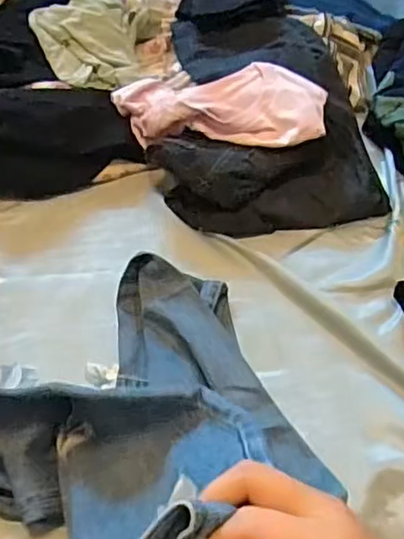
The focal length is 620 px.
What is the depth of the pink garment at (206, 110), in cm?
92.4
